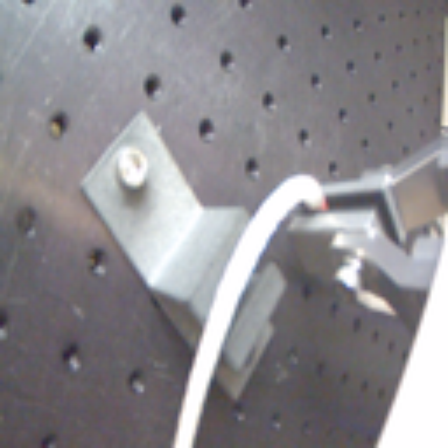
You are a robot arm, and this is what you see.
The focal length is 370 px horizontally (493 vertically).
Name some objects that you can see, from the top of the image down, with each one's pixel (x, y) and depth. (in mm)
- silver screw: [131, 162]; 111 mm
- metal bracket: [180, 246]; 124 mm

